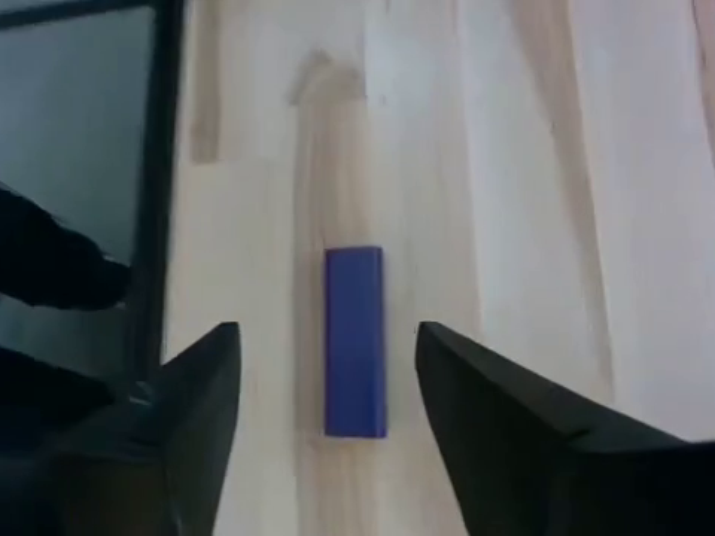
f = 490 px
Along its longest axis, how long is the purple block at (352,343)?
Looks like 7.6 centimetres.
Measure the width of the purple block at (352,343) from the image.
roughly 2.4 centimetres
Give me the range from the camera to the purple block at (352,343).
Approximately 19.6 centimetres.
